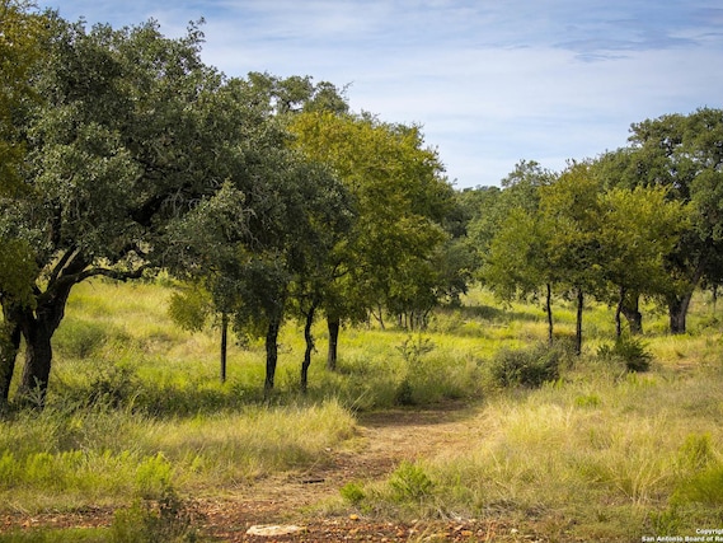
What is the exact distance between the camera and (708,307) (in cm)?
5578

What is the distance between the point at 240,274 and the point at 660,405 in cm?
812

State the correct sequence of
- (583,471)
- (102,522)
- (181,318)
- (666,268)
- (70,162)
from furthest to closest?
(666,268)
(181,318)
(70,162)
(583,471)
(102,522)

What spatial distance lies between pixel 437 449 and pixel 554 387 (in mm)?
6646

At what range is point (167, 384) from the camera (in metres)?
17.8

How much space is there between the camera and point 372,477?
10015 millimetres

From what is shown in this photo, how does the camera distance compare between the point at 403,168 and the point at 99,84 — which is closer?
the point at 99,84

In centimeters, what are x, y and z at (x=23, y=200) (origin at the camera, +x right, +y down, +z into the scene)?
(-572, -120, 1186)

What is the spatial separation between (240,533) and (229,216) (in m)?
8.03

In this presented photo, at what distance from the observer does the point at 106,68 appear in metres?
13.1

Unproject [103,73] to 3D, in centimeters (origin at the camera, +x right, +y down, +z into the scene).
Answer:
(-479, -368, 1306)

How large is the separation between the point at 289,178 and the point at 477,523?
30.6 feet

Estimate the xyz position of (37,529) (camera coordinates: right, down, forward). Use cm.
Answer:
(-300, 239, 650)

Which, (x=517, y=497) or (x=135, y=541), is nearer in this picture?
(x=135, y=541)

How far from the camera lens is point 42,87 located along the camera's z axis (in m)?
12.6

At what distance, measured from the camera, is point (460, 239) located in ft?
180

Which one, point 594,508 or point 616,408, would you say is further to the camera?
point 616,408

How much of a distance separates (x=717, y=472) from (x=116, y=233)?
971 centimetres

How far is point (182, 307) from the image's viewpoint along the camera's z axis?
19114mm

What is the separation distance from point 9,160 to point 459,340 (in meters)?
23.3

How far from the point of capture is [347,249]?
1781 cm

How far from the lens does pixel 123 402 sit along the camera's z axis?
14.5 m

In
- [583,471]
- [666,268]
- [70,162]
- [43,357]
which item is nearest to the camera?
[583,471]
